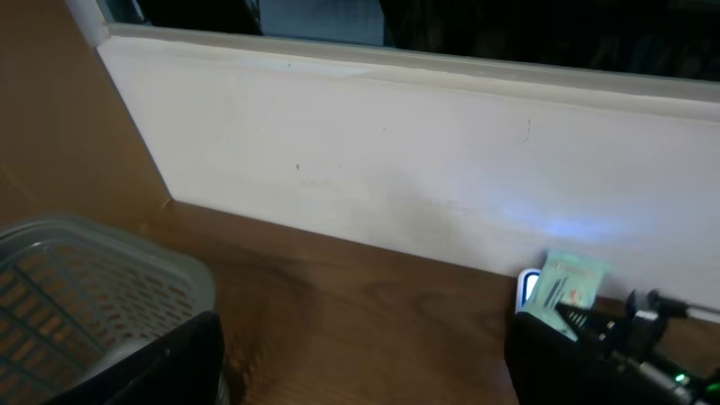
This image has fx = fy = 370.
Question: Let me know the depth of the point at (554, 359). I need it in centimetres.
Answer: 7.2 cm.

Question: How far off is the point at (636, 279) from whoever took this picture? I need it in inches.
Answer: 23.9 in.

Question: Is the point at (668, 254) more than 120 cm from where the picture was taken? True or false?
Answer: False.

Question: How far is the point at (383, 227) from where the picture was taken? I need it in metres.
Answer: 0.710 m.

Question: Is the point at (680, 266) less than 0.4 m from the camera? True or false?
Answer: False.

